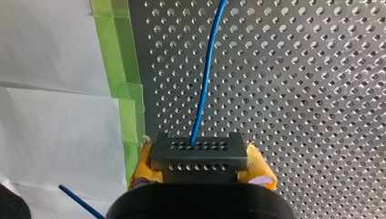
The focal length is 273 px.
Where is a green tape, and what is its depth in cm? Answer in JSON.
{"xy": [119, 68], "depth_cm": 39.8}
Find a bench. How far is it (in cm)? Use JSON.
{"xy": [318, 92], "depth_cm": 37.4}
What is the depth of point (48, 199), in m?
0.599
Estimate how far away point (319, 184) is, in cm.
45.0
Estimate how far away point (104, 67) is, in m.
0.401
